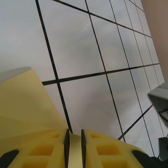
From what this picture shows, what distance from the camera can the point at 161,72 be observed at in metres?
0.516

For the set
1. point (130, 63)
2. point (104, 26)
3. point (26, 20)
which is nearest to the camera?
point (26, 20)

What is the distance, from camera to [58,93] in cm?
14.0

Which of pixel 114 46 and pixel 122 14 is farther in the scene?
pixel 122 14

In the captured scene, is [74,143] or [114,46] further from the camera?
[114,46]

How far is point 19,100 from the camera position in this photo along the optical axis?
10.8cm

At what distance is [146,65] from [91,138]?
369 millimetres

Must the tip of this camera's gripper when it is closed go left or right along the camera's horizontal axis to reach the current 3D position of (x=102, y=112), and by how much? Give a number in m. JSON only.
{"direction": "right", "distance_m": 0.031}

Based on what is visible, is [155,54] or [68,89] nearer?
[68,89]

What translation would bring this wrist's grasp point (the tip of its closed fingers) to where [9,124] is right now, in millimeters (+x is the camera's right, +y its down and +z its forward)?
(-49, -5, 4)

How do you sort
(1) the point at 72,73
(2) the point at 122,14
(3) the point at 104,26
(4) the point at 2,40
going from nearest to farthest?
(4) the point at 2,40 → (1) the point at 72,73 → (3) the point at 104,26 → (2) the point at 122,14

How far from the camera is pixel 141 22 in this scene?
18.45 inches

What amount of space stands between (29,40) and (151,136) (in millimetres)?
303

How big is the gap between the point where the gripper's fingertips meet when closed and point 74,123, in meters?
0.055

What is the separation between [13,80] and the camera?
107 millimetres

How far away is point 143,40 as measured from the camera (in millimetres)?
433

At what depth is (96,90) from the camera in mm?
190

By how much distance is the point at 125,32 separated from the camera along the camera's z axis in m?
0.331

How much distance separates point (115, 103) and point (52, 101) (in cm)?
11.9

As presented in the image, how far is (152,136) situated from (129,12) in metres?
0.321

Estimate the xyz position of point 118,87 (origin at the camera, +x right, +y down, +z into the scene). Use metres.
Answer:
(0.059, 0.006, 0.241)

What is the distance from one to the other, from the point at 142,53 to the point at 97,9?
0.204m

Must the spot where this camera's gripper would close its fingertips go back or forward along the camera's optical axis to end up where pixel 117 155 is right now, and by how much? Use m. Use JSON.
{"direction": "back", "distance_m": 0.032}

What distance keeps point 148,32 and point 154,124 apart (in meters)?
0.332

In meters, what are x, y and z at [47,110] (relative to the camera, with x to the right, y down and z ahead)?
(-0.034, 0.025, 0.125)

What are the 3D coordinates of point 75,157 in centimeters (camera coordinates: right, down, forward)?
(-0.9, 7.3, 13.6)

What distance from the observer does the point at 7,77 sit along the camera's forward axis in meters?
0.104
